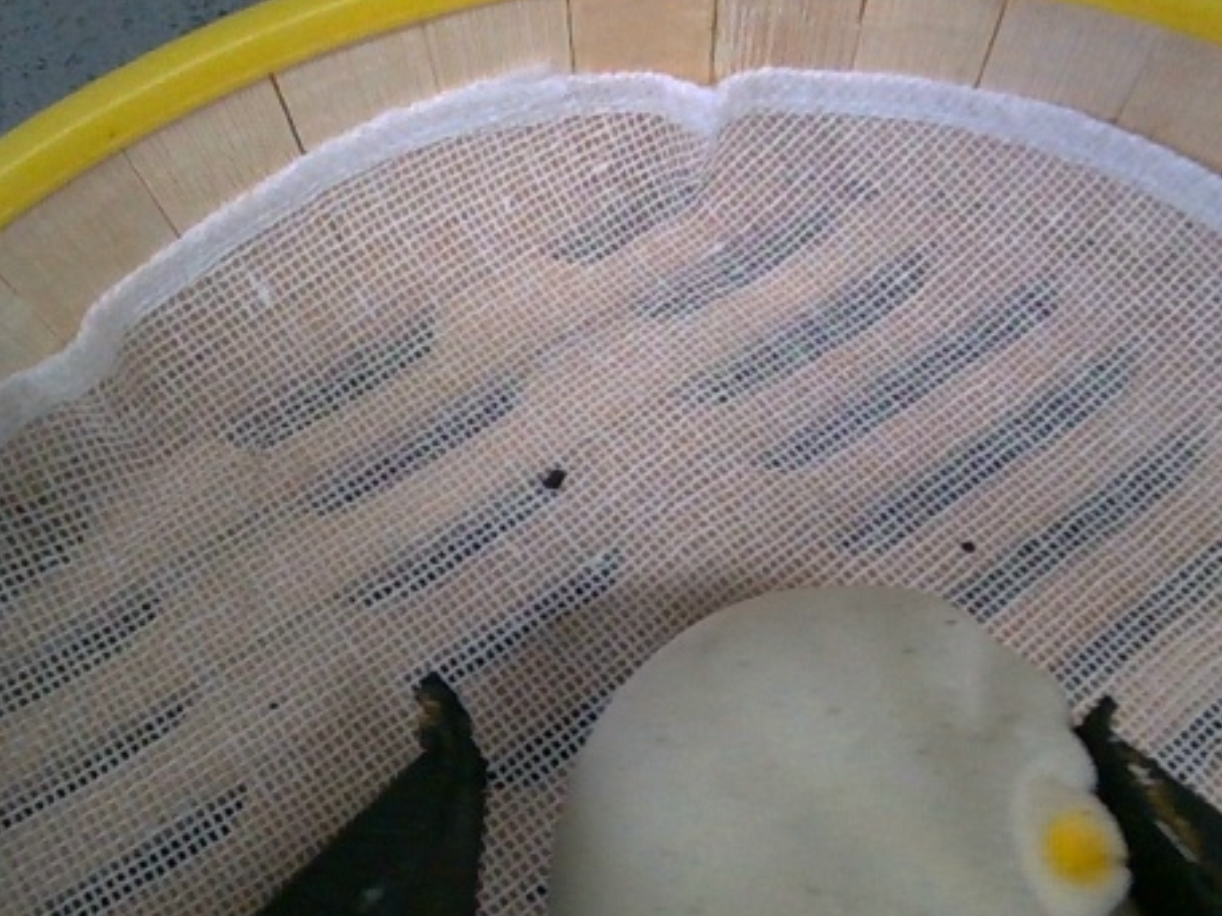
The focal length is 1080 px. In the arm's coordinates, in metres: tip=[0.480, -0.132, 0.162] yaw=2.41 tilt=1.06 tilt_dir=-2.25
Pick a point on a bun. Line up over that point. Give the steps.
Bun: at (844, 898)
Spot straight below the gripper: (758, 765)
Offset right in the image: about 0.005 m
Offset up in the image: about -0.017 m
Image right, in the arm's axes = (cos(yaw), sin(yaw)) = (cos(2.41), sin(2.41)) = (-0.744, 0.668)
Image up, in the arm's axes = (-sin(yaw), cos(yaw)) = (-0.668, -0.744)
Move = offset right * image right + offset up * image up = 0.005 * (-0.744, 0.668) + (-0.017) * (-0.668, -0.744) = (0.008, 0.016) m
New position = tip + move = (0.480, -0.132) + (0.008, 0.016) = (0.488, -0.116) m
Distance to move = sqrt(0.008^2 + 0.016^2) = 0.018 m
Lined up to begin with (within 0.02 m)? 0.018 < 0.02, so yes
